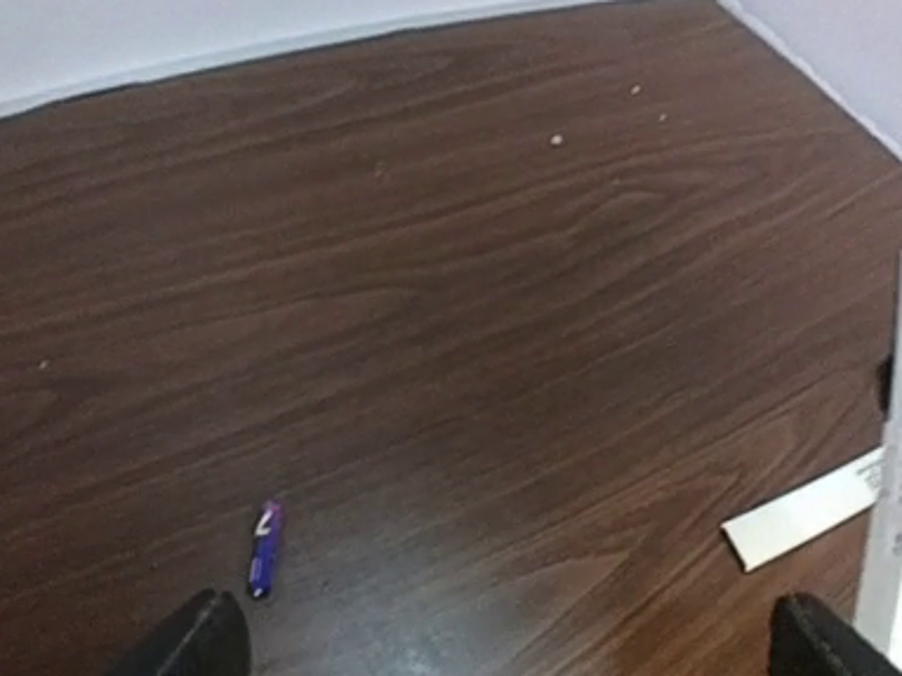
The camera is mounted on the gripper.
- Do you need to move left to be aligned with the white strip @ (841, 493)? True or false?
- false
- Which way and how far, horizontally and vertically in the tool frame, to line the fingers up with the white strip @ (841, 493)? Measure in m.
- right by 0.192m, down by 0.219m
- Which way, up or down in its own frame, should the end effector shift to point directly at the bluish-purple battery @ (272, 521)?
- down
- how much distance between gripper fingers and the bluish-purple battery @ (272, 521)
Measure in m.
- ~0.269m
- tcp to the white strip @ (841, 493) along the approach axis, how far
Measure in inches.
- ~9.8in
